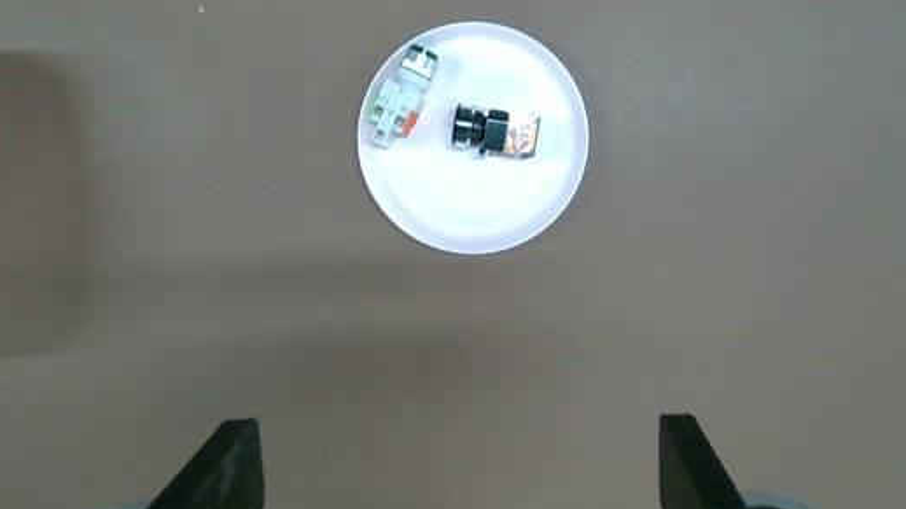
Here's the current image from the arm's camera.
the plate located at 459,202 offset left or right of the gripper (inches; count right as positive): -1
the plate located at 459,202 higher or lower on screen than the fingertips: higher
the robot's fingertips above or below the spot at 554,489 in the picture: above
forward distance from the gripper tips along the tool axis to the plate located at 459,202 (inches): 15
